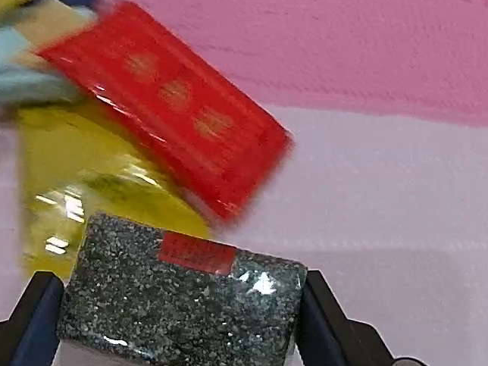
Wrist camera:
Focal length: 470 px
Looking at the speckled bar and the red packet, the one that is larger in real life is the red packet.
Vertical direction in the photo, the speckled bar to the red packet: up.
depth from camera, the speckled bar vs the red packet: closer
